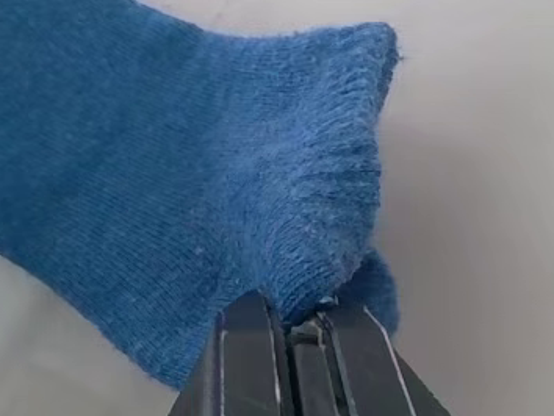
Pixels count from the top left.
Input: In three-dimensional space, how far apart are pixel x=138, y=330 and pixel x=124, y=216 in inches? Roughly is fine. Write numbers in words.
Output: one inch
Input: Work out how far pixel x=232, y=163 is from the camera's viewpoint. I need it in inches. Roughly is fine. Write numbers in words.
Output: five inches
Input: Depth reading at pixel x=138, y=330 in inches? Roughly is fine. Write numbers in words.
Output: five inches
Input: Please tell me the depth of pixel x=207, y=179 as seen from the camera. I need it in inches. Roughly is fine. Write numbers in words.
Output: five inches
